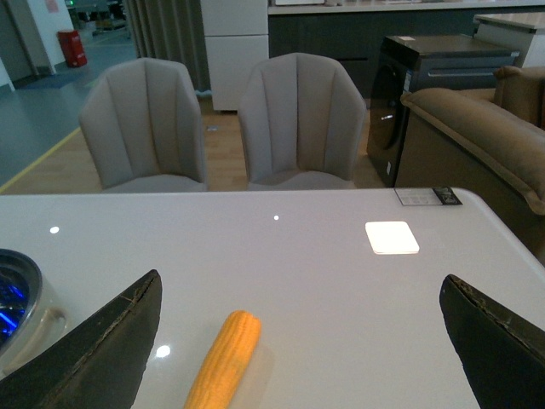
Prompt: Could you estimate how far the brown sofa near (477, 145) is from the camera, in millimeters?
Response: The brown sofa near (477, 145) sits about 1259mm away.

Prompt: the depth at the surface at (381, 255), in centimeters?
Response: 63.2cm or so.

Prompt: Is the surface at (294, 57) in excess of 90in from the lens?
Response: no

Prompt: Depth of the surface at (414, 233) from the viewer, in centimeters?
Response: Looks like 68.9cm.

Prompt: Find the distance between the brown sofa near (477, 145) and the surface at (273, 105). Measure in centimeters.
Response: The distance is about 77.4cm.

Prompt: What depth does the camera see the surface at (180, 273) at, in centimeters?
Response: About 59.7cm.

